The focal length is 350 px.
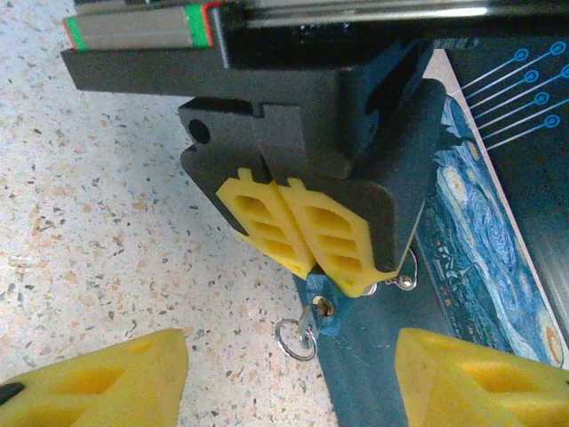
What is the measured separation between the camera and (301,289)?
0.594 feet

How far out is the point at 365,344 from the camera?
6.14 inches

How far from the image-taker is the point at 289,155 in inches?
2.53

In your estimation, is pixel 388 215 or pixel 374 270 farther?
pixel 374 270

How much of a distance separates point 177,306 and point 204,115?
0.093 metres

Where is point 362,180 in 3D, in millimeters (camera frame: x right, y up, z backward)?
(14, 7, -63)

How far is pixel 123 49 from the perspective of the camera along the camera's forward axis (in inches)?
2.69

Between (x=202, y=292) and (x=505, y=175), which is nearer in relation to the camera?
(x=202, y=292)

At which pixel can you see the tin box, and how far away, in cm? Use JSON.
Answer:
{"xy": [480, 231], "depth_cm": 17.9}

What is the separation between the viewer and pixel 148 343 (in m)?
0.082

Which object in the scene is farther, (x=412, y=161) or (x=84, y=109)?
(x=84, y=109)

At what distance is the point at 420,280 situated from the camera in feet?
0.434

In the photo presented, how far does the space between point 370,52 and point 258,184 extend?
0.036 meters

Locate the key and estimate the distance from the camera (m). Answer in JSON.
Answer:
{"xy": [310, 318], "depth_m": 0.111}

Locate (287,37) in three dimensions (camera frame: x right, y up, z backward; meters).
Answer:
(0.000, 0.031, -0.061)

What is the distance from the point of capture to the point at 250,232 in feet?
0.354

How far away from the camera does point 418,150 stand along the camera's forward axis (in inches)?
2.96

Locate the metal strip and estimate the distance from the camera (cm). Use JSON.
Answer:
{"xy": [356, 13], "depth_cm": 4.9}

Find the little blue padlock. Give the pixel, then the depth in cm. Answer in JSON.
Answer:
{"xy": [318, 291], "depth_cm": 11.5}

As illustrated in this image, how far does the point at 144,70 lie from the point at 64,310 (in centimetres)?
8.9

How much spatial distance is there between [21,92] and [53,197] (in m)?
0.042
